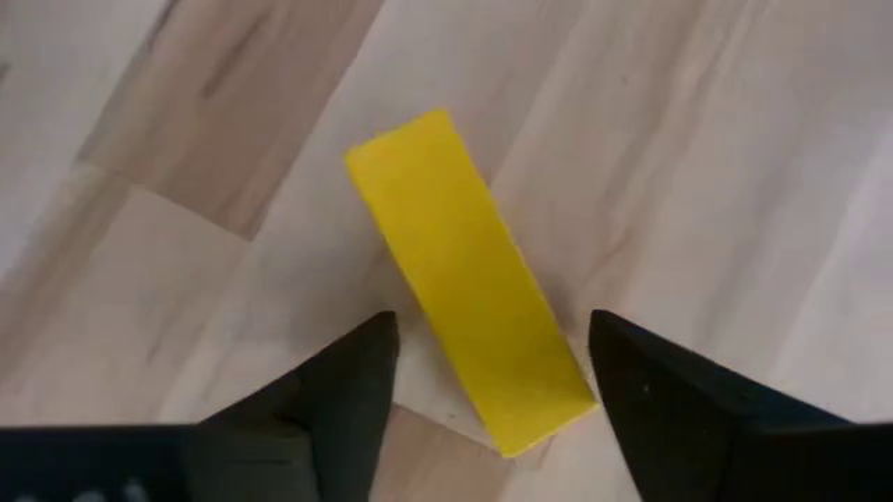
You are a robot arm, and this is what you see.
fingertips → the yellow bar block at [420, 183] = 40 millimeters
